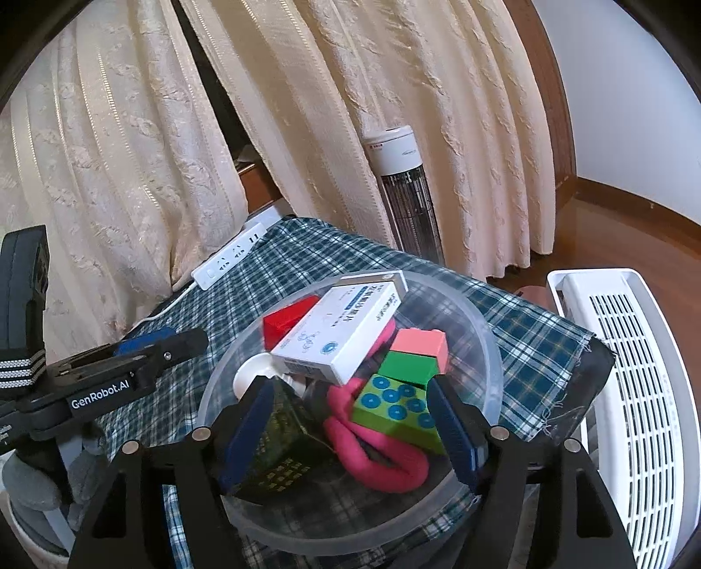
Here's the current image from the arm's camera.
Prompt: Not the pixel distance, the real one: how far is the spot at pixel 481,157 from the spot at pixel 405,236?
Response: Roughly 493 mm.

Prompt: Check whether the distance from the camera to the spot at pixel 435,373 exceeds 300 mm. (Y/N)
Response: N.

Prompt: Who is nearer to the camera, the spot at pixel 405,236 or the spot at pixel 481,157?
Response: The spot at pixel 405,236.

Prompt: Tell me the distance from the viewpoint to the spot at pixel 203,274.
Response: Roughly 475 mm.

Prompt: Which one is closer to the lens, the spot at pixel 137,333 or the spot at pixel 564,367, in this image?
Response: The spot at pixel 564,367.

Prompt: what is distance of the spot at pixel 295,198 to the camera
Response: Roughly 587 mm.

